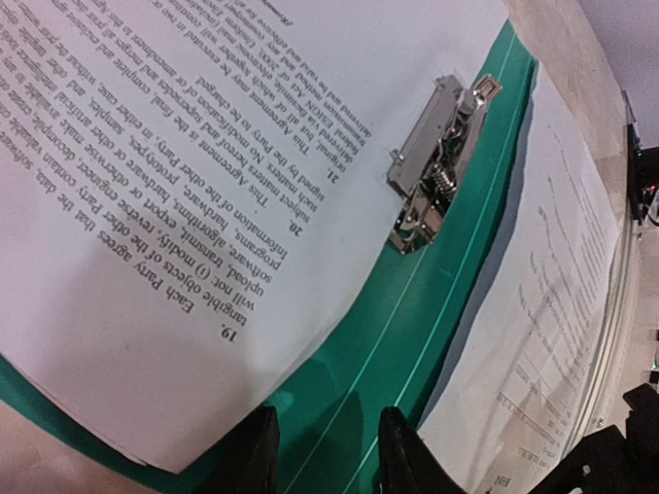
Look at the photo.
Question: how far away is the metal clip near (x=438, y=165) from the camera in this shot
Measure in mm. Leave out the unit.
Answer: 127

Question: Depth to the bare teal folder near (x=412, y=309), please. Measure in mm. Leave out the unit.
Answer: 126

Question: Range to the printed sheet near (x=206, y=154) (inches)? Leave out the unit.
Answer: 3.5

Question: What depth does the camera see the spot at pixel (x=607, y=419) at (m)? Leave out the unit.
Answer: 0.287

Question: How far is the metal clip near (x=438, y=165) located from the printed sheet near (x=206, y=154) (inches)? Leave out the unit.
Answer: 3.3

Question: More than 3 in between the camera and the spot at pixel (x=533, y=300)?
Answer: Yes

